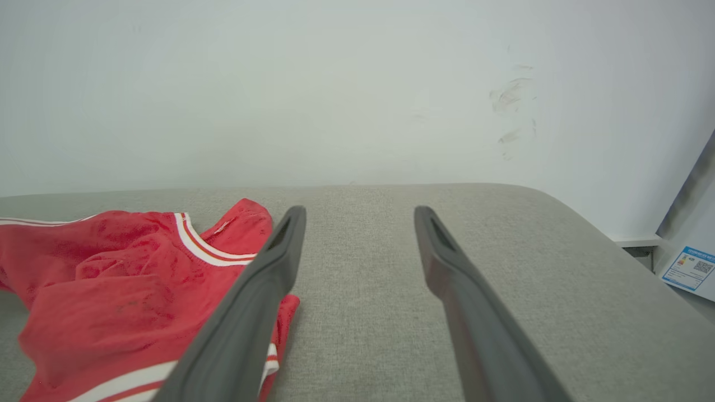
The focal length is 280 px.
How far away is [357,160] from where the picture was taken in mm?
622

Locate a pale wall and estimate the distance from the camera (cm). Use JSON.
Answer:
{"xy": [335, 84], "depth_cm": 54.1}

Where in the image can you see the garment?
(111, 279)

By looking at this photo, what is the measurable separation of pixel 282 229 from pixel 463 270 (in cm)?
5.9

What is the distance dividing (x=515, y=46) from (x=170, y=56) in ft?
2.190

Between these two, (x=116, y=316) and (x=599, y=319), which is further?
(x=599, y=319)

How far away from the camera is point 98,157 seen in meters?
0.610

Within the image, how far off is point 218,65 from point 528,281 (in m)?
0.614

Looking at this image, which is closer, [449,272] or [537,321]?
[449,272]

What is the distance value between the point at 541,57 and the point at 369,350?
0.618 m

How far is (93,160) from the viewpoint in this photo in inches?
24.25

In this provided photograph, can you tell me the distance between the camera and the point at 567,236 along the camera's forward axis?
1.065 ft

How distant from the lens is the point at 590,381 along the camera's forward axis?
0.592 feet

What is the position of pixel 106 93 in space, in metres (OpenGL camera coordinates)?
(-0.525, 0.224, -0.543)

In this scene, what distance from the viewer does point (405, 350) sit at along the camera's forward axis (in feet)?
0.656

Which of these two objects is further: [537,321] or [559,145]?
[559,145]

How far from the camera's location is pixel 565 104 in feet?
1.858

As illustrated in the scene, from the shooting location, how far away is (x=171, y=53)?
1.674 ft

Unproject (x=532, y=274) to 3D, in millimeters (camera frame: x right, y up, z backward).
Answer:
(173, -72, -266)
